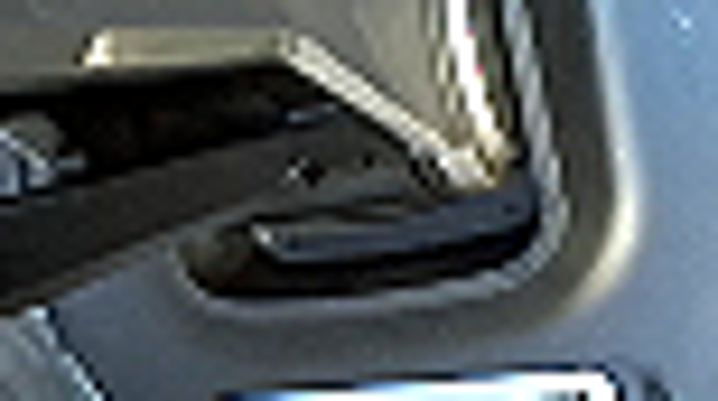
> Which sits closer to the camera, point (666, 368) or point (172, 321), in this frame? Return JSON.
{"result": "point (666, 368)"}
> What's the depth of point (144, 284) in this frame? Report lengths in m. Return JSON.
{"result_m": 0.461}
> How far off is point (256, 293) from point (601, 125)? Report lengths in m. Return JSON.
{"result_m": 0.196}
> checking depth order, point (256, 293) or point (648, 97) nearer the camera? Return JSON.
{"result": "point (648, 97)"}
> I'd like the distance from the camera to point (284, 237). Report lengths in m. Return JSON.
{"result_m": 0.462}
